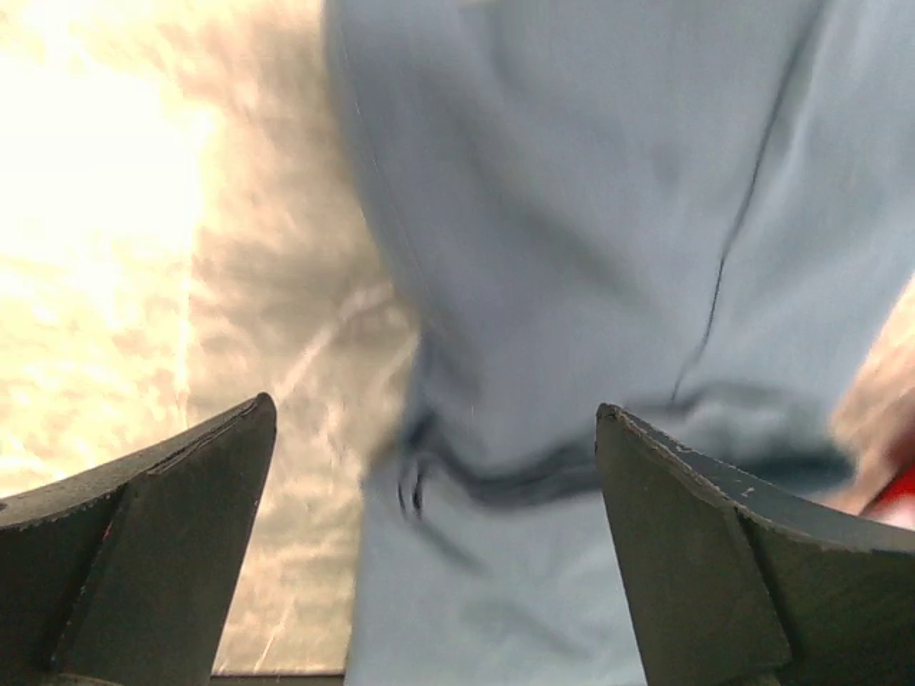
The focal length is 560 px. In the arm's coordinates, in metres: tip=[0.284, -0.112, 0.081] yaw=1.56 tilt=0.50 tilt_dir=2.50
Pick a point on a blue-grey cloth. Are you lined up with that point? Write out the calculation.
Blue-grey cloth: at (639, 206)
Spot straight below the gripper: (383, 308)
Gap right in the image ≈ 0.102 m
Gap up in the image ≈ 0.033 m
Image right, in the arm's axes = (cos(yaw), sin(yaw)) = (cos(1.56), sin(1.56)) = (0.011, 1.000)
Image up, in the arm's axes = (-sin(yaw), cos(yaw)) = (-1.000, 0.011)
Move = gap right × image right + gap up × image up = 0.102 × (0.011, 1.000) + 0.033 × (-1.000, 0.011) = (-0.032, 0.102) m
Goal = tip + move = (0.284, -0.112) + (-0.032, 0.102) = (0.252, -0.010) m
Length of the move = √((-0.032)² + 0.102²) = 0.107 m
Lined up (within 0.02 m)? 0.107 ≥ 0.02, so no
